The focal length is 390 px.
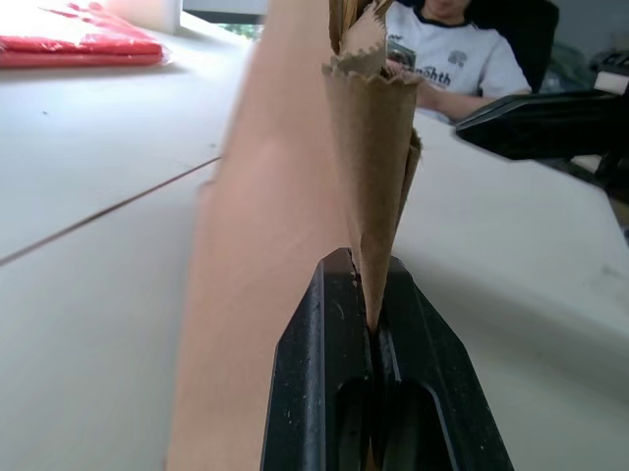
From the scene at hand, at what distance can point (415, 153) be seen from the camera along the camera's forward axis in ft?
0.198

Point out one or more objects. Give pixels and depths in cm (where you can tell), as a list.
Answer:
- seated person (442, 70): 105.0 cm
- serrated paper (369, 147)

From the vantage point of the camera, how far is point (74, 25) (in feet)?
1.447

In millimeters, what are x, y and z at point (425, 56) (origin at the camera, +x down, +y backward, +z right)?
(-496, -1055, 303)

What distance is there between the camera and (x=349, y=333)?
0.061m

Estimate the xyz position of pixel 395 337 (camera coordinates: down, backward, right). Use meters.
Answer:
(0.016, -0.061, 0.013)

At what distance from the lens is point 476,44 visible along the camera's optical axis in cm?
105.7

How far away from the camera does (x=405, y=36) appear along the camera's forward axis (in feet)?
3.478

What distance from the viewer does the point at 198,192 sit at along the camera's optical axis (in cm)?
28.9

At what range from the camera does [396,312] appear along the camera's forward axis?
0.065m

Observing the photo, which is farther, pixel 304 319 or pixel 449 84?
pixel 449 84

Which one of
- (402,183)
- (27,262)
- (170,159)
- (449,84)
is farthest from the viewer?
(449,84)

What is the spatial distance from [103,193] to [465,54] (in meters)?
1.075

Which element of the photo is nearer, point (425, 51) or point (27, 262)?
point (27, 262)

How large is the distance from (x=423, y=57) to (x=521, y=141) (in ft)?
3.269

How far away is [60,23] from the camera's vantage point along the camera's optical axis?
433mm

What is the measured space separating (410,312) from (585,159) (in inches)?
7.58

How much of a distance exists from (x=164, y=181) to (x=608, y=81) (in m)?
0.281
